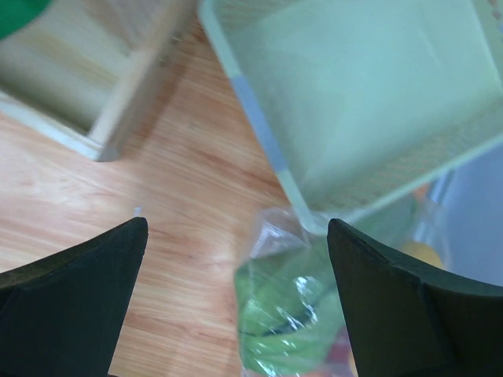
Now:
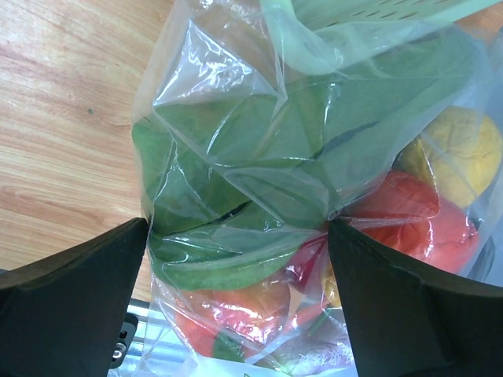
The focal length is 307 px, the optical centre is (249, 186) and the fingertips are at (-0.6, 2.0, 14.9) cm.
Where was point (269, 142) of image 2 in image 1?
[304, 269]
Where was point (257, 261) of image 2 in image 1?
[305, 348]
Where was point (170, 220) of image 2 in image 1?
[252, 326]
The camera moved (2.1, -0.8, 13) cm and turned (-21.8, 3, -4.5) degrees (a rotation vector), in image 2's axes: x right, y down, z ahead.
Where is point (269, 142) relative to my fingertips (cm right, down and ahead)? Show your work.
In image 1: (304, 269)
Lens distortion: small
Corrected for the turn = (304, 269) rotated by (21.8, -3, 4.5) degrees = (284, 153)
Disparity in x = 284 - 269 = 15 px
Pixels from centre = 284 - 249 = 35 px
Depth = (focal length × move right - pixels from centre × move ahead) / disparity = (307 × 2.1 - 35 × 13) / 15 = (644.7 - 455) / 15 = 189.7 / 15 = 12.6 cm
Right of the camera = (x - centre x) × depth / focal length = (269 - 249) × 12.6 / 307 = 0.8 cm
Down from the camera = (y - centre y) × depth / focal length = (142 - 186) × 12.6 / 307 = -1.8 cm
Offset = (right, down, depth) - fingertips = (0.8, -1.8, 12.6) - (-0.6, 2.0, 14.9) = (1.4, -3.8, -2.3) cm
If I closed now, would that point be between the fingertips? no
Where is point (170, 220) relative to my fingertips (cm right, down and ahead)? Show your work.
In image 1: (252, 326)
Lens distortion: small
Corrected for the turn = (252, 326) rotated by (21.8, -3, 4.5) degrees = (231, 200)
Disparity in x = 231 - 170 = 61 px
Pixels from centre = 231 - 249 = -18 px
Depth = (focal length × move right - pixels from centre × move ahead) / disparity = (307 × 2.1 - (-18) × 13) / 61 = (644.7 - (-234)) / 61 = 878.7 / 61 = 14.4 cm
Right of the camera = (x - centre x) × depth / focal length = (170 - 249) × 14.4 / 307 = -3.7 cm
Down from the camera = (y - centre y) × depth / focal length = (220 - 186) × 14.4 / 307 = 1.6 cm
Offset = (right, down, depth) - fingertips = (-3.7, 1.6, 14.4) - (-0.6, 2.0, 14.9) = (-3.1, -0.4, -0.5) cm
If I closed now, would that point be between the fingertips? maybe
